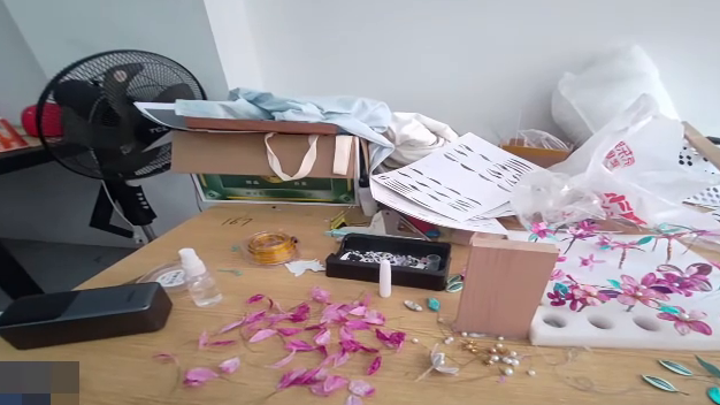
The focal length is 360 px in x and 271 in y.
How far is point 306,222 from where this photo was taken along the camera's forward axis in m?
0.658

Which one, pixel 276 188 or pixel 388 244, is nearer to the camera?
pixel 388 244

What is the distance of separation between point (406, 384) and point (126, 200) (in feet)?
3.814

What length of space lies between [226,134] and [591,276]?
62.9 cm

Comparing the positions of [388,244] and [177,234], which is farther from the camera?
[177,234]

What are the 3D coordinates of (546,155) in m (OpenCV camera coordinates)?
(0.399, -0.129, 0.739)

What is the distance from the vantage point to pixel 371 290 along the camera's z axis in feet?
1.485

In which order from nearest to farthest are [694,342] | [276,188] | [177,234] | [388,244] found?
[694,342] < [388,244] < [177,234] < [276,188]

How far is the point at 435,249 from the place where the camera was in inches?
21.03

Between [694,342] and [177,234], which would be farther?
[177,234]

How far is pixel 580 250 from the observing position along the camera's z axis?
48.3 centimetres

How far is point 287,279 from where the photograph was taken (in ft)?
1.593

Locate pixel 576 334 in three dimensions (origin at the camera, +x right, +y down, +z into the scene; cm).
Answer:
(22.9, 18.6, 33.9)

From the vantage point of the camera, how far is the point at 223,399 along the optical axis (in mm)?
313

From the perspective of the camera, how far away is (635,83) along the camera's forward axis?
81.4 cm

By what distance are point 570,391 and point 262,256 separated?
0.426 m

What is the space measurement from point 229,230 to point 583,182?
60.5cm

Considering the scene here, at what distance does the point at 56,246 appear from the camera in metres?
2.079

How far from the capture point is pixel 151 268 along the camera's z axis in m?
0.530

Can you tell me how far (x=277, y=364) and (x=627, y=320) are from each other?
37.3 cm

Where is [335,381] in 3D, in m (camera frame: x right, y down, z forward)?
(-0.022, 0.219, 0.315)

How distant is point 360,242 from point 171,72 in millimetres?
787

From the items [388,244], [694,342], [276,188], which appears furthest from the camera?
[276,188]
